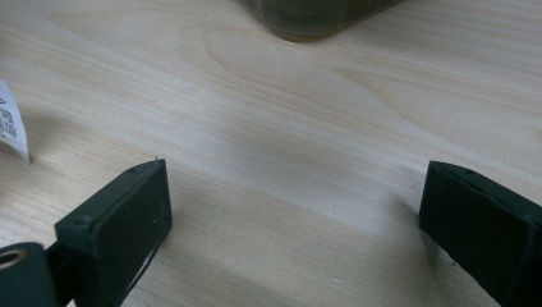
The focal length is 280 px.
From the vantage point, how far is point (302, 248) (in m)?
0.094

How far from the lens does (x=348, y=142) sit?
0.372 feet

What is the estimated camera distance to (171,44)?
141mm

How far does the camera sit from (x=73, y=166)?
0.109 meters

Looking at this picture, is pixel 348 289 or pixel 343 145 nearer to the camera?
pixel 348 289

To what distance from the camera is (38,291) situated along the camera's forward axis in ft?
0.138

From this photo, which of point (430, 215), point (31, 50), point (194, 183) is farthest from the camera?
point (31, 50)

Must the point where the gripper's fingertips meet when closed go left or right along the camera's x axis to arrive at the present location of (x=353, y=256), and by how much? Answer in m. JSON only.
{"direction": "right", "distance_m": 0.019}

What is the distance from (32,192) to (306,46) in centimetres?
13.2

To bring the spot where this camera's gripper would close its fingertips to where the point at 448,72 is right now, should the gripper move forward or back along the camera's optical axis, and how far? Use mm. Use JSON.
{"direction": "forward", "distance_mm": 18}

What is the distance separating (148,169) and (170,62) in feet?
0.263

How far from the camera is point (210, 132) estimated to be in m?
0.116

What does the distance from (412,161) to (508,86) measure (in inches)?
2.57

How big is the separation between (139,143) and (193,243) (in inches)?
1.89

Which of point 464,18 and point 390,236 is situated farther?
point 464,18

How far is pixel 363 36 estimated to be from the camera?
14.2cm

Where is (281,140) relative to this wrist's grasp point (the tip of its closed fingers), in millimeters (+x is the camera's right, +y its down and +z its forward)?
(-4, -12, 2)

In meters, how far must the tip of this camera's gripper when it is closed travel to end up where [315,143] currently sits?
0.014

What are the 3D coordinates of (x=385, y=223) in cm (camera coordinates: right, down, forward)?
(4.1, 2.5, 9.8)

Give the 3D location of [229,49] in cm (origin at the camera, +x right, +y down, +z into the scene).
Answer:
(-2.1, -5.2, 13.9)

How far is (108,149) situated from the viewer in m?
0.113

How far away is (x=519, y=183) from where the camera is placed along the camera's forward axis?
10.5 centimetres

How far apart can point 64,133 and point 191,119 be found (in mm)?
53

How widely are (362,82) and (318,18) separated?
0.121ft

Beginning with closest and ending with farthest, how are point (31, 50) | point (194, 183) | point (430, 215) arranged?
point (430, 215) < point (194, 183) < point (31, 50)

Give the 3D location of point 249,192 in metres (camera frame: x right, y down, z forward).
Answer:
(-0.008, 0.015, 0.104)
